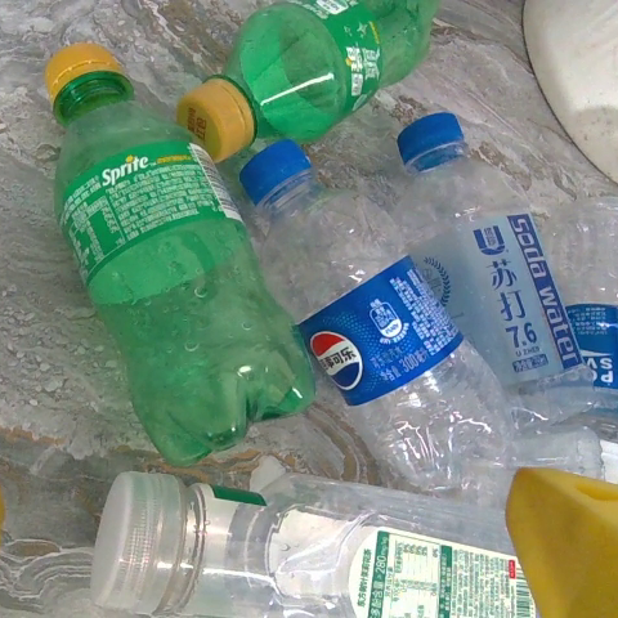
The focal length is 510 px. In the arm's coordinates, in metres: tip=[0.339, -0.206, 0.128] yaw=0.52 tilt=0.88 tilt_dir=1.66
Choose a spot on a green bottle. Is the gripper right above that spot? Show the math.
Green bottle: pixel (153, 228)
Spot straight below the gripper: (148, 492)
Error right in the picture ≈ -0.009 m
Error up in the picture ≈ 0.077 m
Picture right, in the arm's axes = (cos(yaw), sin(yaw)) = (cos(0.52), sin(0.52)) = (0.868, 0.497)
Picture up, in the arm's axes = (-sin(yaw), cos(yaw)) = (-0.497, 0.868)
Move = error right * picture right + error up * picture up = -0.009 * (0.868, 0.497) + 0.077 * (-0.497, 0.868) = (-0.046, 0.062) m
Goal = tip + move = (0.339, -0.206) + (-0.046, 0.062) = (0.293, -0.144) m
Length of the move = sqrt((-0.046)^2 + 0.062^2) = 0.077 m
Lined up (within 0.02 m)? 0.077 >= 0.02, so no
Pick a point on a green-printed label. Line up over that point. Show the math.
Green-printed label: pixel (153, 187)
Spot straight below the gripper: (148, 492)
Error right in the picture ≈ -0.010 m
Error up in the picture ≈ 0.091 m
Picture right, in the arm's axes = (cos(yaw), sin(yaw)) = (cos(0.52), sin(0.52)) = (0.868, 0.497)
Picture up, in the arm's axes = (-sin(yaw), cos(yaw)) = (-0.497, 0.868)
Move = error right * picture right + error up * picture up = -0.010 * (0.868, 0.497) + 0.091 * (-0.497, 0.868) = (-0.054, 0.074) m
Goal = tip + move = (0.339, -0.206) + (-0.054, 0.074) = (0.285, -0.132) m
Length of the move = sqrt((-0.054)^2 + 0.074^2) = 0.092 m
Lined up already (within 0.02 m)? 0.092 >= 0.02, so no
